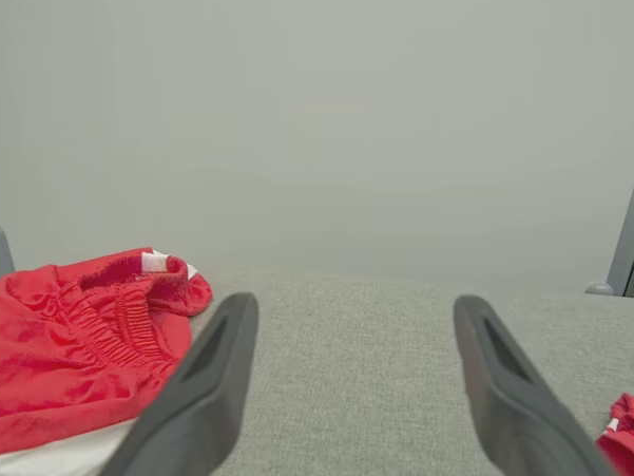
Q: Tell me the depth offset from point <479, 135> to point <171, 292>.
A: -11.3in
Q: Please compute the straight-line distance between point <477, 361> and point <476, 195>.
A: 25.5in
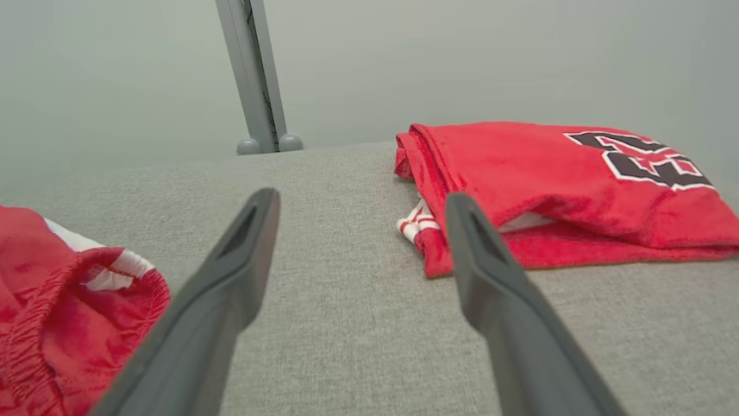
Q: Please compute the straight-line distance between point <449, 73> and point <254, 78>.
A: 12.0in
